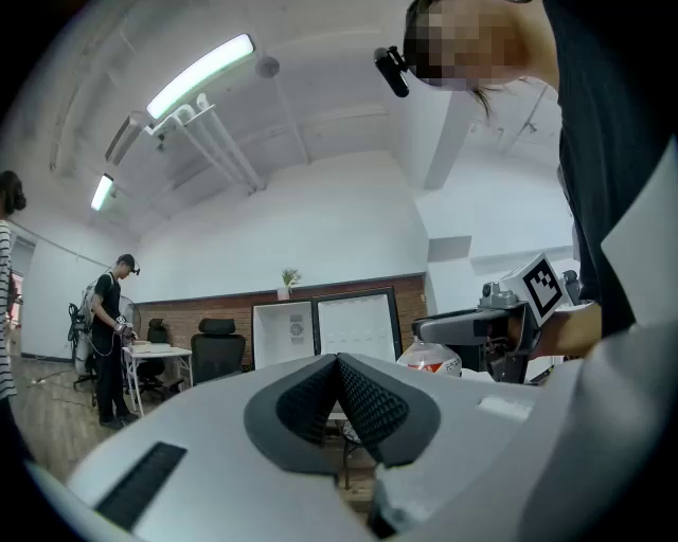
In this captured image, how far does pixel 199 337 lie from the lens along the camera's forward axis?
119.2cm

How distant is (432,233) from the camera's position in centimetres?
115.5

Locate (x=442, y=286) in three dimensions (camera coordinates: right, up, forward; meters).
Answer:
(0.867, -0.116, 1.190)

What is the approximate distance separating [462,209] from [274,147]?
2.275m

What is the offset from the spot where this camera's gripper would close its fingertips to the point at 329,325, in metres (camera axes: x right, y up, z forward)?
(-0.047, -0.210, 0.658)

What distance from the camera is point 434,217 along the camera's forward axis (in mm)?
1190

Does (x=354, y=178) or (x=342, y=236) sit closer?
(x=342, y=236)

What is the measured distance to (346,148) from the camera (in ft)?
5.920

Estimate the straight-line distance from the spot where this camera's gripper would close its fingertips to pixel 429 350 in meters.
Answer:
0.124

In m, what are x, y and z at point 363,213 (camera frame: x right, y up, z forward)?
(0.265, 0.603, 1.560)

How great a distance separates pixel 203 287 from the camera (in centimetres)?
168.9

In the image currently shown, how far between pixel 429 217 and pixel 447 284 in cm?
58.1

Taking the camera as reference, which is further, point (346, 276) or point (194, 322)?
point (194, 322)

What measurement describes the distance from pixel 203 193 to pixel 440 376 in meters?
3.404

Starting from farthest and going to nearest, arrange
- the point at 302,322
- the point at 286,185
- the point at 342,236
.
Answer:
the point at 286,185
the point at 342,236
the point at 302,322

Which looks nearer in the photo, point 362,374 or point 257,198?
point 362,374

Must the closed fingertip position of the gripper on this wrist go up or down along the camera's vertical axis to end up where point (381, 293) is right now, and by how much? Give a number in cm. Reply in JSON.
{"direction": "down", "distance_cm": 5.1}

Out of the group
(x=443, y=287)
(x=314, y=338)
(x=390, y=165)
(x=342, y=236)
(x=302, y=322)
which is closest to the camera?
(x=314, y=338)

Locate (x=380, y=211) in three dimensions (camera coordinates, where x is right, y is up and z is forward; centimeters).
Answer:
(43.6, 62.3, 153.7)

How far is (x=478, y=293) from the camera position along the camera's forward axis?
111.5 centimetres

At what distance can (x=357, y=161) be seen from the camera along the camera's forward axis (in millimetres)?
1804

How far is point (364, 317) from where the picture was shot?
751 mm

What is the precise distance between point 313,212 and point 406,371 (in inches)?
69.75

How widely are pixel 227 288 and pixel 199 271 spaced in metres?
0.652

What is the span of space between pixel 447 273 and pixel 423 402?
147.5 centimetres

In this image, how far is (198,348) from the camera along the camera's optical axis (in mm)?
1138

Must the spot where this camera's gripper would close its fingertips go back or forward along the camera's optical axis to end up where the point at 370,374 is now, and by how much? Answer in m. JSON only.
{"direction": "back", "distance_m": 0.032}
